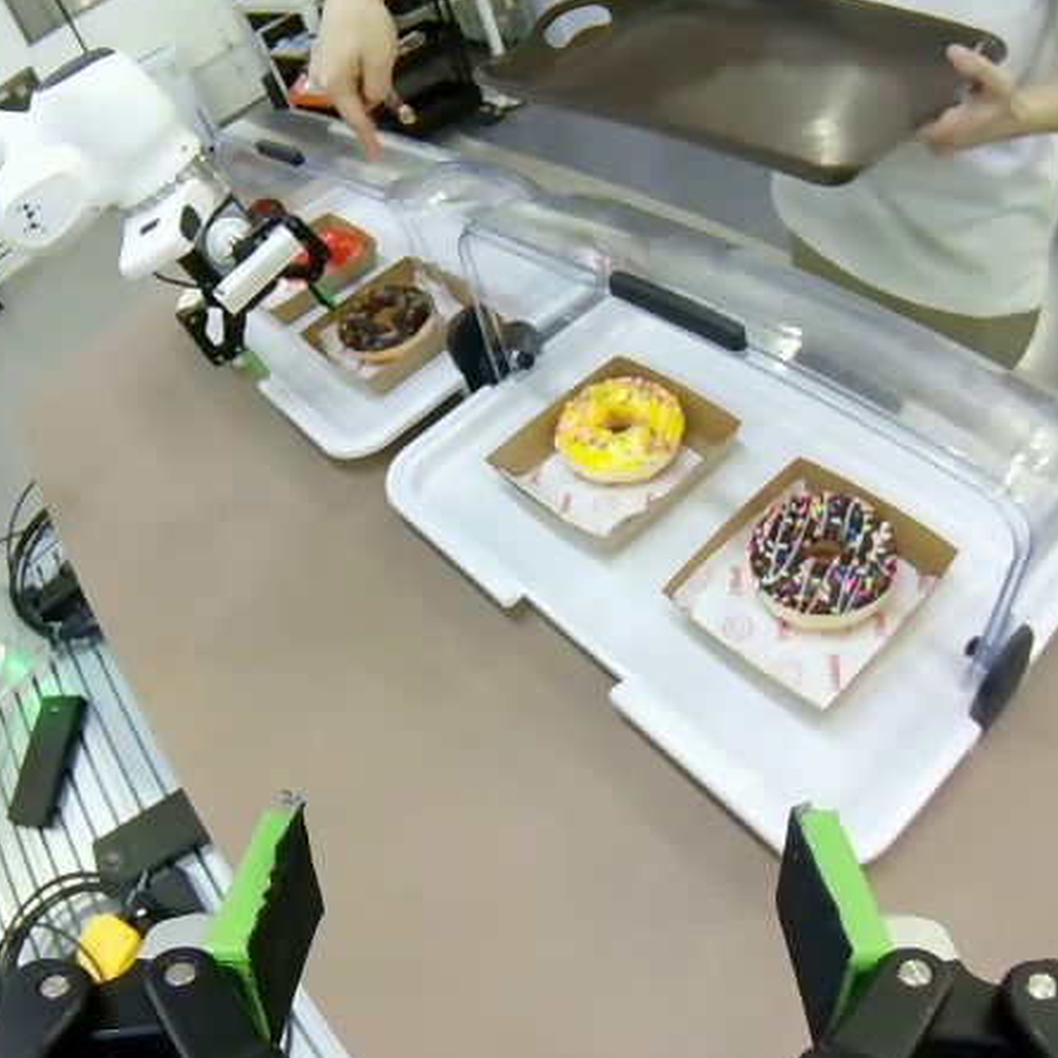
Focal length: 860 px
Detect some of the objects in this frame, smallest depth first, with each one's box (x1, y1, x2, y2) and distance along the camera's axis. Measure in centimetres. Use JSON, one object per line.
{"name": "chocolate donut", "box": [750, 491, 899, 629], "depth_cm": 49.5}
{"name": "brown cardboard tray", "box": [662, 458, 956, 709], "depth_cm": 53.5}
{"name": "brown cardboard tray", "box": [486, 356, 742, 548], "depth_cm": 60.0}
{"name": "yellow frosted donut", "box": [555, 377, 686, 484], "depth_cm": 62.5}
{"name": "clear plastic lid", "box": [218, 109, 541, 275], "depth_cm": 68.7}
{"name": "brown cardboard tray", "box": [301, 259, 470, 394], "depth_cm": 74.0}
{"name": "white plastic tray", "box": [247, 190, 463, 460], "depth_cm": 75.2}
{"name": "chocolate donut", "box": [337, 285, 434, 361], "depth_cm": 78.1}
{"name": "red frosted donut", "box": [292, 230, 363, 270], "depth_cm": 87.0}

